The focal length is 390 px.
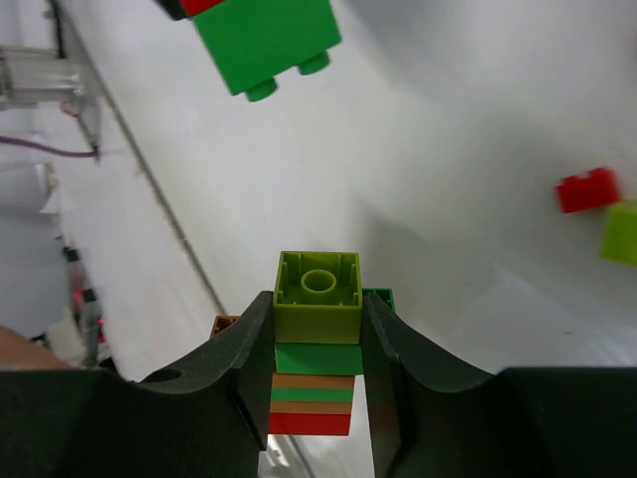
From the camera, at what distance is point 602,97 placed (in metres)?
0.120

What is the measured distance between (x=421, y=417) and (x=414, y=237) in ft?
0.437

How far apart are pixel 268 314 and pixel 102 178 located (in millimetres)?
542

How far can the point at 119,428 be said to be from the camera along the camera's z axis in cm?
3.9

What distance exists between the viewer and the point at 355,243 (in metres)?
0.217

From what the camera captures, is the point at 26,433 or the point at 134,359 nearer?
the point at 26,433

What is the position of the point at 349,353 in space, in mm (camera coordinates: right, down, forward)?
(9, 39, 141)

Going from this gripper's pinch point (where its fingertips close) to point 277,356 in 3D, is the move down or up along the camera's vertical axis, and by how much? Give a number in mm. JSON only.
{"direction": "down", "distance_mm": 19}

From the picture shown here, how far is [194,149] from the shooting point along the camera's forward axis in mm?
332

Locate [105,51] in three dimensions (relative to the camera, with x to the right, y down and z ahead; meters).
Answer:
(-0.250, -0.219, 0.439)

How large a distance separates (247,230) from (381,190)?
0.138m

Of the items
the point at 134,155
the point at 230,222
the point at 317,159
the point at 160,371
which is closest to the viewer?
the point at 160,371

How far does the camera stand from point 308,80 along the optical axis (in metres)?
0.213

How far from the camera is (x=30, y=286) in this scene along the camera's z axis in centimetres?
135.3

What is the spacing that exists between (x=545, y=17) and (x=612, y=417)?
0.138 m

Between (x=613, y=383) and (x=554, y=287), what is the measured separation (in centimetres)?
12.7

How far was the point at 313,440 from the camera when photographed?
30.7 centimetres

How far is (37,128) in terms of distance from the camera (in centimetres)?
84.6

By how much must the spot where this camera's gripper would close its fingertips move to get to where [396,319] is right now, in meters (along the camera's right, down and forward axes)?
(0.023, 0.000, -0.036)

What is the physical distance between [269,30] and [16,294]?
1.648 m

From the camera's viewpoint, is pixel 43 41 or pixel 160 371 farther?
pixel 43 41

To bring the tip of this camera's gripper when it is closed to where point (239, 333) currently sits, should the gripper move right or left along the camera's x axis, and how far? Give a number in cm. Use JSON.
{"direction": "left", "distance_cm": 2.0}

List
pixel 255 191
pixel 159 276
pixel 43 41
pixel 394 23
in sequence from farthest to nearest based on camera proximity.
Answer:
pixel 43 41, pixel 159 276, pixel 255 191, pixel 394 23

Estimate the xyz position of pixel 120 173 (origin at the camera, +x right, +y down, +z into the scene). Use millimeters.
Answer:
(-254, -87, 482)

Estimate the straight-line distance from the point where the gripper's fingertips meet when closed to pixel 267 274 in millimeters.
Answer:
151

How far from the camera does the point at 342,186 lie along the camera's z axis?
0.701ft

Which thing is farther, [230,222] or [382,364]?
[230,222]
